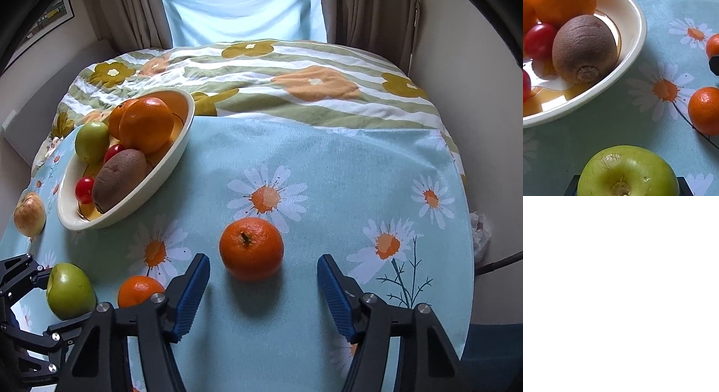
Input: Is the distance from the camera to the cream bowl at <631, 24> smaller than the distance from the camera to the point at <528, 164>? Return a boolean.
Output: false
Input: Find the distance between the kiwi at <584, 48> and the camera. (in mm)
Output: The camera is 136 millimetres from the kiwi at <584, 48>.
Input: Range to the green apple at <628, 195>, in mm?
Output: About 79 millimetres.
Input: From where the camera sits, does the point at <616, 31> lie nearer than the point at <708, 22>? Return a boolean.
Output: true
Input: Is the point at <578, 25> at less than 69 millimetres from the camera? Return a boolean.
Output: false
